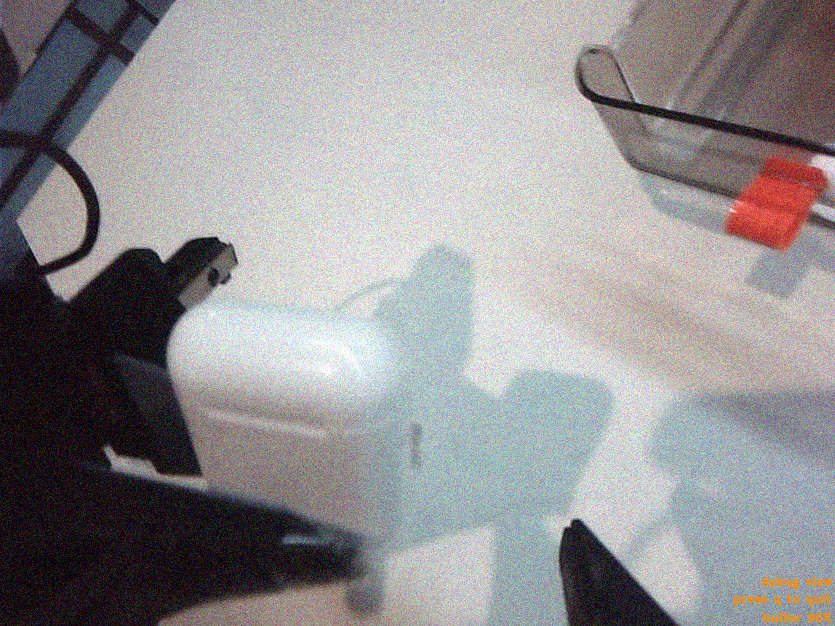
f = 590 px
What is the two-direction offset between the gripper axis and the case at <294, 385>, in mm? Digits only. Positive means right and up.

(-12, 22)

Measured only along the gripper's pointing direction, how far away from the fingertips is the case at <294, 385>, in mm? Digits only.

12

